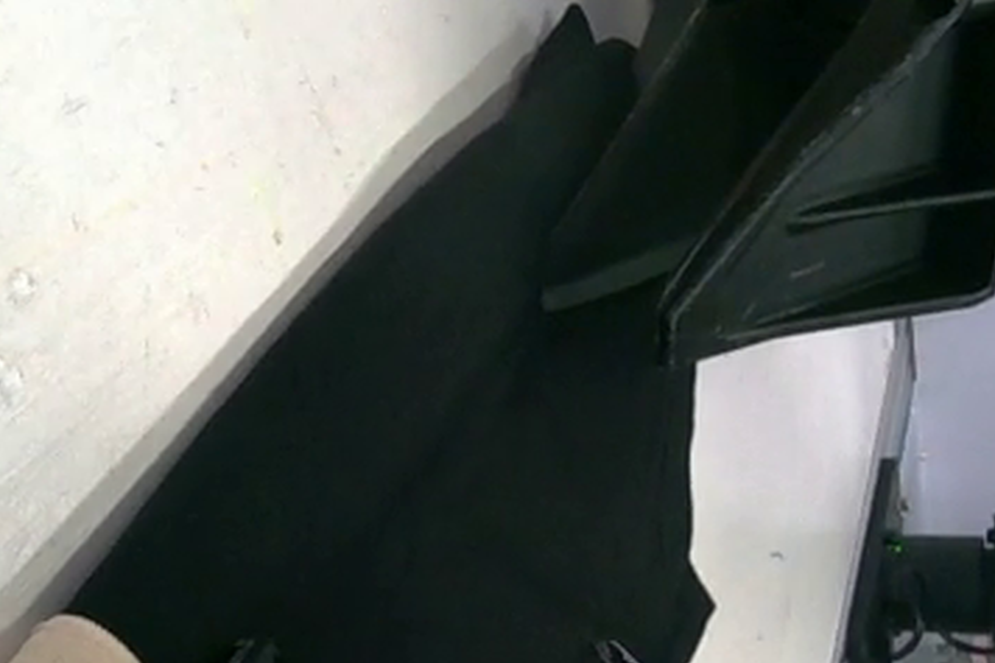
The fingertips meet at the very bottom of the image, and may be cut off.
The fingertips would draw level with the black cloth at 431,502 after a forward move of 44 mm.
